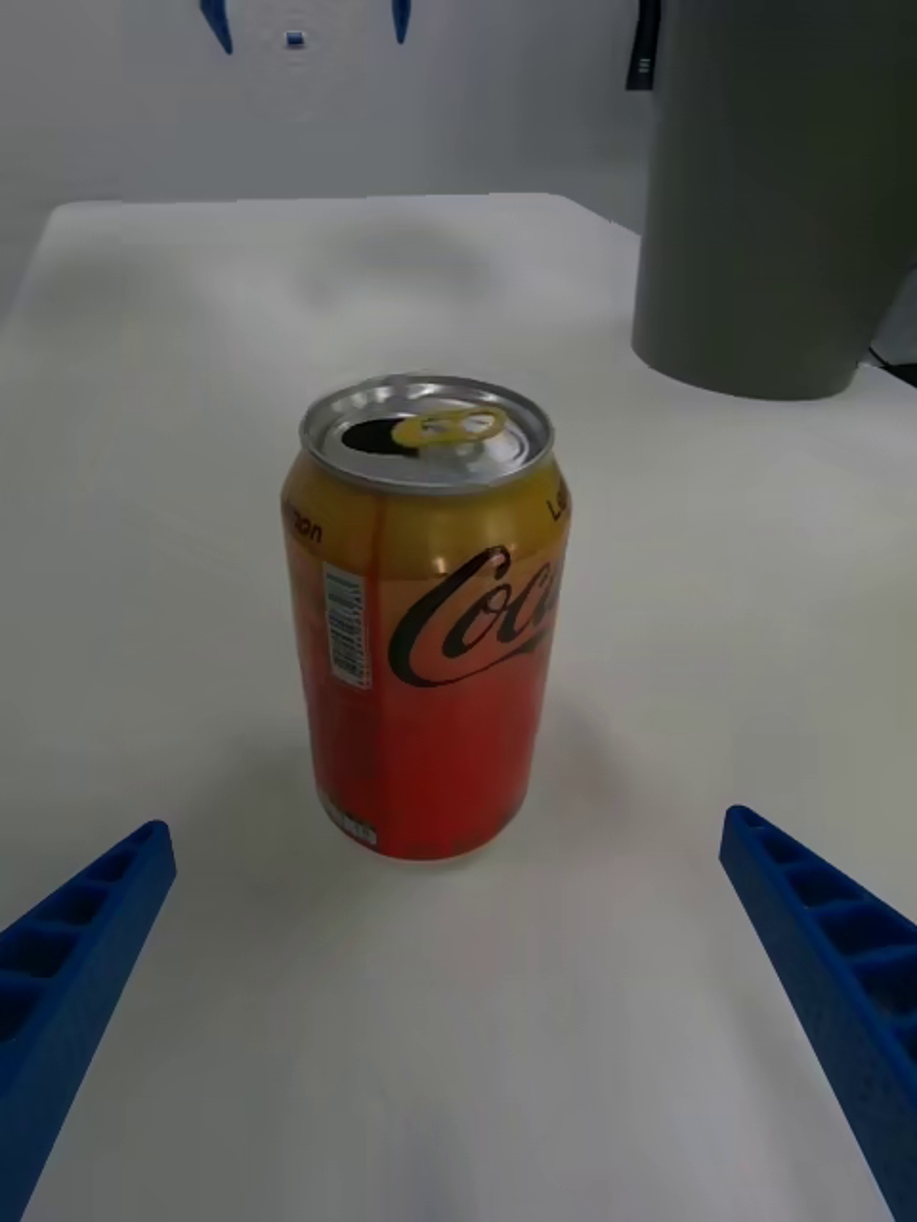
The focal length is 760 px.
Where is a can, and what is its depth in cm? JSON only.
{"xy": [425, 558], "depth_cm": 14.7}
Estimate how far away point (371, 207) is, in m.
0.875
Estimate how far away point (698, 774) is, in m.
0.248
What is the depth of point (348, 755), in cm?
19.1
